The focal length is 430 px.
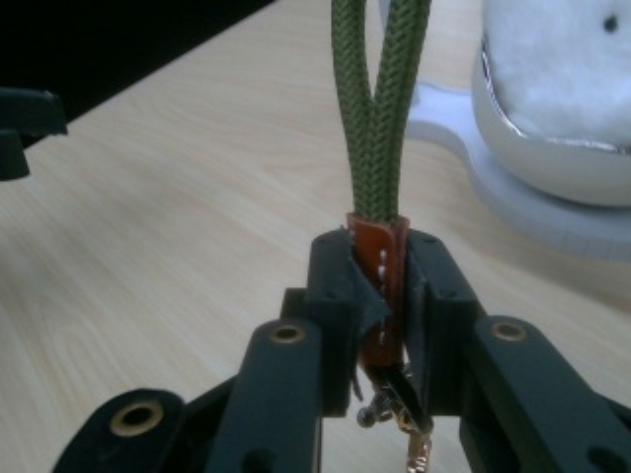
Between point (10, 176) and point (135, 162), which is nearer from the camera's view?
point (10, 176)

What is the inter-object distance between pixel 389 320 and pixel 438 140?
25.0 cm

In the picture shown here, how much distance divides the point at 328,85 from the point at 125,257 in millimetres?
237

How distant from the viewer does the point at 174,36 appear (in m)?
0.876

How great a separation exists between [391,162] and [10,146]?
202 millimetres

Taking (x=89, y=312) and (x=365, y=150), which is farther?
(x=89, y=312)

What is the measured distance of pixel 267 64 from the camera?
47.5 cm

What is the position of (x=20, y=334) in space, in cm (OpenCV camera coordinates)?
(-18.9, 6.3, 28.2)

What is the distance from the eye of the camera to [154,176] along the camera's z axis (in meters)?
0.372

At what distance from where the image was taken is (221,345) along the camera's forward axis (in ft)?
0.778

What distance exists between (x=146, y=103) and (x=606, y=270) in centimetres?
45.9

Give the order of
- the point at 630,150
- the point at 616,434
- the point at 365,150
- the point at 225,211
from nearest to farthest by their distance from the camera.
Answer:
1. the point at 616,434
2. the point at 365,150
3. the point at 630,150
4. the point at 225,211

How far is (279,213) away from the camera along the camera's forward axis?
11.76 inches

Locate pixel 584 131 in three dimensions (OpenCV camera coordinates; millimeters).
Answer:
(112, -44, 172)

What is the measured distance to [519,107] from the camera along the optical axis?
19.5cm

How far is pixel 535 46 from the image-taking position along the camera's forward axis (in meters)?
0.190

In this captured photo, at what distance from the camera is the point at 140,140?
421 millimetres
